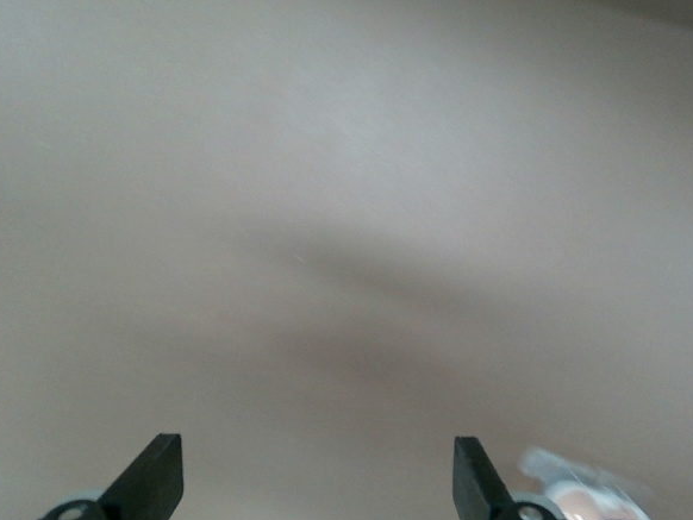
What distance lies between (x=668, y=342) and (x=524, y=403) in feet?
0.50

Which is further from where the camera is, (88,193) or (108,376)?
(108,376)

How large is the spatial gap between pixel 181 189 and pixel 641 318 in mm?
471

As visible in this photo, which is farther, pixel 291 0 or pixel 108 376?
pixel 108 376

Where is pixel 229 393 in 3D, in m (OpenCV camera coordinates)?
(-0.125, 0.143, 0.490)

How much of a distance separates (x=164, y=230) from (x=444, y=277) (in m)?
0.28

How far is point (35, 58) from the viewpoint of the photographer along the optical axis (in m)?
0.45

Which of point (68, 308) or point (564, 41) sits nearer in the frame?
point (564, 41)

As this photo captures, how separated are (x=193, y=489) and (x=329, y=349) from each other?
230 millimetres

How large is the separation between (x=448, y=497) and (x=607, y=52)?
46.9 cm

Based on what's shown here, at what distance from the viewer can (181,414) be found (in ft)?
1.63

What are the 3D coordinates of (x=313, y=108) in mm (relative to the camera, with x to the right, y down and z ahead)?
(-31, -142, 438)

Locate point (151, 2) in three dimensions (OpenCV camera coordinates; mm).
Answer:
(-181, -239, 432)

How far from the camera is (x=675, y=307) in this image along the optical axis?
0.45 metres

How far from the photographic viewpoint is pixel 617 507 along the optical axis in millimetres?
456

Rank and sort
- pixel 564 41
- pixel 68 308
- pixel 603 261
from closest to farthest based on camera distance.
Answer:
pixel 564 41, pixel 603 261, pixel 68 308

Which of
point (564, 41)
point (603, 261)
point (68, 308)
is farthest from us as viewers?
point (68, 308)

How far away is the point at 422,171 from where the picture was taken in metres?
0.44

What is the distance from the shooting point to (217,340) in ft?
1.58

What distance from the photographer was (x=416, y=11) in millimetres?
419

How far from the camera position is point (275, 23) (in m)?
0.43

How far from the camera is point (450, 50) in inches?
16.60

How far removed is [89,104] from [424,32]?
1.072 ft
